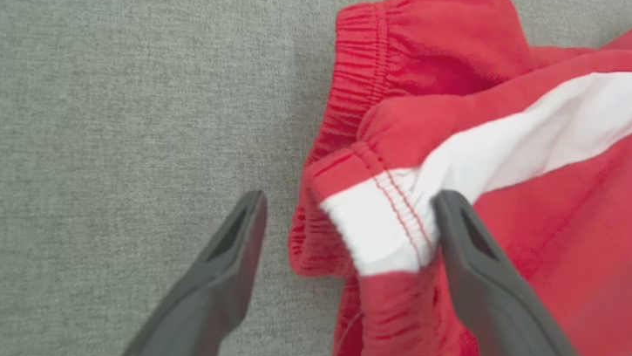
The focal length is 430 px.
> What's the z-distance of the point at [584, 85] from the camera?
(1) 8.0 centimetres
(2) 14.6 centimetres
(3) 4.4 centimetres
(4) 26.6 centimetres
(2) 14.6 centimetres
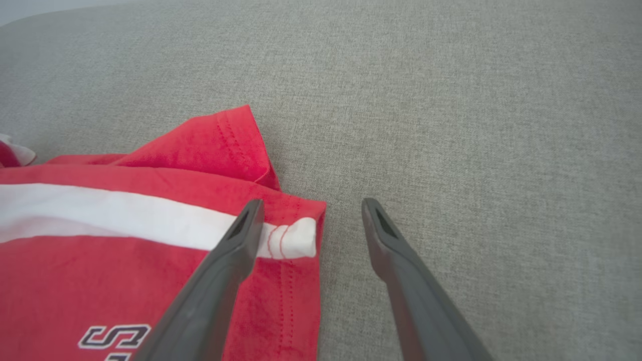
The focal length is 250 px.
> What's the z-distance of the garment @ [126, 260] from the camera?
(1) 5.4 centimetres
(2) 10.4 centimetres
(2) 10.4 centimetres
